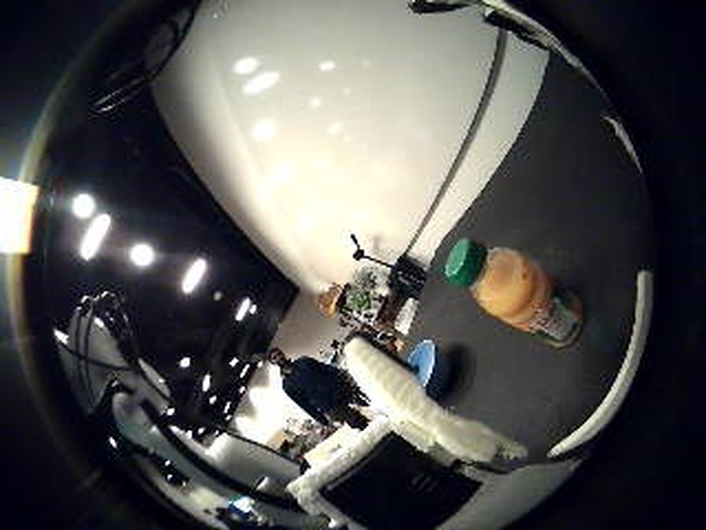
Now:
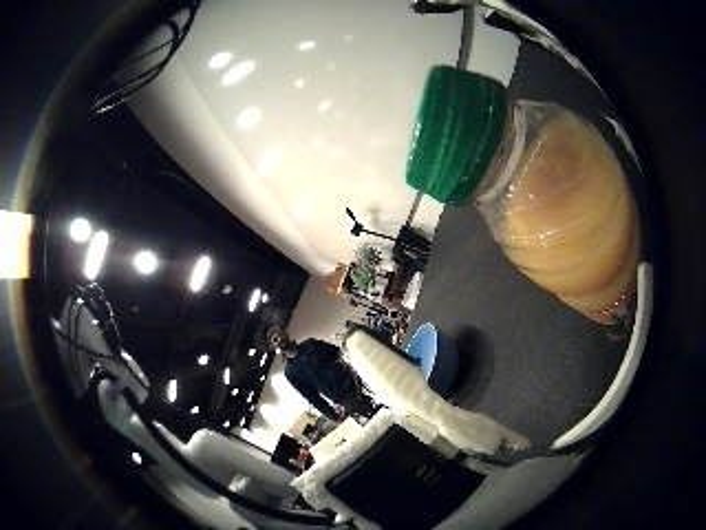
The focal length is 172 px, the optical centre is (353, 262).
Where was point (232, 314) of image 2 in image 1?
[219, 321]
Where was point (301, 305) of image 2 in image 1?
[288, 320]
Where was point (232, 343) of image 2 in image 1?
[215, 350]
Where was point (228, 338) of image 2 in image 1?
[211, 345]
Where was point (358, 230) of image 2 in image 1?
[359, 256]
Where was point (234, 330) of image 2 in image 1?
[219, 337]
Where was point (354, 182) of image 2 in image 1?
[361, 211]
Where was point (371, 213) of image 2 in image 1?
[373, 240]
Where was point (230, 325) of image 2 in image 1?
[215, 332]
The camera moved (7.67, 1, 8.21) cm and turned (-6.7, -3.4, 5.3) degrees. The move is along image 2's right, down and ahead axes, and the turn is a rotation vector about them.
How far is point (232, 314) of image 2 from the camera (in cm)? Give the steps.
Same point in image 1: (219, 321)
Lens distortion: too large to triangulate
Depth by eye: about 342.0 cm
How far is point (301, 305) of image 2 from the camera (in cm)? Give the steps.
Same point in image 1: (288, 320)
Lens distortion: small
Without the rotation = (288, 320) rotated by (6.7, 3.4, -5.3) degrees = (306, 302)
Shift in x = 306 - 301 = 5 px, too small to triangulate
Depth by eye: about 568.5 cm
